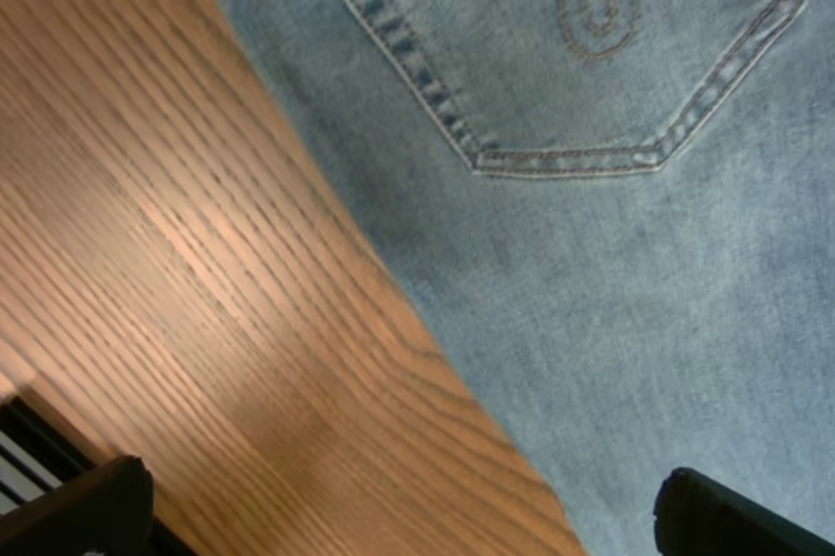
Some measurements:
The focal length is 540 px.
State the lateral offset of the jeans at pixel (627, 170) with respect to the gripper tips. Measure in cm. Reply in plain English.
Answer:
Compared with the fingertips, the jeans at pixel (627, 170) sits off to the side by 8.3 cm to the right.
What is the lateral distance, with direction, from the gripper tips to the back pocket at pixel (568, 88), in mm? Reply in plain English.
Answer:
Taken left-right from the claw, the back pocket at pixel (568, 88) is located 57 mm to the right.
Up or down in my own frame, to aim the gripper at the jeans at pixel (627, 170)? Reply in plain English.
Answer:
For pointing at the jeans at pixel (627, 170), the required vertical shift in the gripper's frame is up.
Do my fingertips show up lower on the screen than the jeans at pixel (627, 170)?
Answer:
Yes.
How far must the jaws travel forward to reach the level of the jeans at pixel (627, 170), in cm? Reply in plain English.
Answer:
The forward distance from the fingertips along the approach axis to the jeans at pixel (627, 170) is 13.0 cm.
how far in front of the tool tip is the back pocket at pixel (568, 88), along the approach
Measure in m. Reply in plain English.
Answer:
Moving straight along its axis, the tool tip reaches the level of the back pocket at pixel (568, 88) after 0.131 m.
